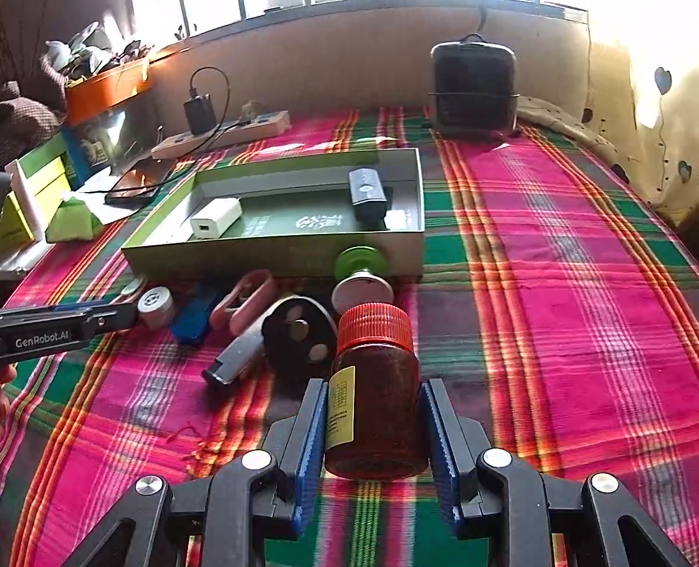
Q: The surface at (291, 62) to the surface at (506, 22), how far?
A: approximately 406 millimetres
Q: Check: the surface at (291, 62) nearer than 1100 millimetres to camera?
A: yes
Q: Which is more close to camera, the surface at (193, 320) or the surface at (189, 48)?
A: the surface at (193, 320)
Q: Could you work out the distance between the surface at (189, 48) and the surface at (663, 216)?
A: approximately 933 millimetres
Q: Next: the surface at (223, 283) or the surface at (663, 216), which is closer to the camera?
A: the surface at (223, 283)
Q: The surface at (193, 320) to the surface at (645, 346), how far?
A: approximately 285 millimetres
